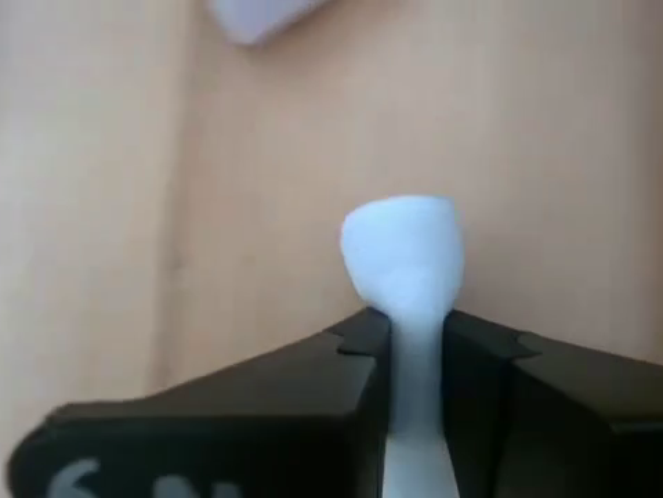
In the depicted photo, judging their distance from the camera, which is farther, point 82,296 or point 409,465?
point 82,296

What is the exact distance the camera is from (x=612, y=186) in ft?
0.39

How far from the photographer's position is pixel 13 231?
14.2 centimetres

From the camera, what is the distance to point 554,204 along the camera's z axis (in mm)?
121

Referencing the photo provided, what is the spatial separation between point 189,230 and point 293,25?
69mm

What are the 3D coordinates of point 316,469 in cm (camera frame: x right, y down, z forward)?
(-0.1, 1.8, 3.7)

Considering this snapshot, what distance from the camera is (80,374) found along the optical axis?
0.13m

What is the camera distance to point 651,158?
0.388 feet

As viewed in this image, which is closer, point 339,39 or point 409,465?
point 409,465

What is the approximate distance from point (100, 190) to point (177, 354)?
55mm

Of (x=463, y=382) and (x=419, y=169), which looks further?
(x=419, y=169)

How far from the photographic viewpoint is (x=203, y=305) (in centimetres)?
13.2

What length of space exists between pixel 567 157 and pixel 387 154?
0.168ft

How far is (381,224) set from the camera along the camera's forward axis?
9.8 cm

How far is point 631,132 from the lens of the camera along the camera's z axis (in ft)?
0.39

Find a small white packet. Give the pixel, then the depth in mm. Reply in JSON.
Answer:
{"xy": [399, 263], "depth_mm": 95}

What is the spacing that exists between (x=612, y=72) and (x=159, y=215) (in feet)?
0.46

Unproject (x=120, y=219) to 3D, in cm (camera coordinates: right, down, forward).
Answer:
(-6.2, -0.9, 13.8)
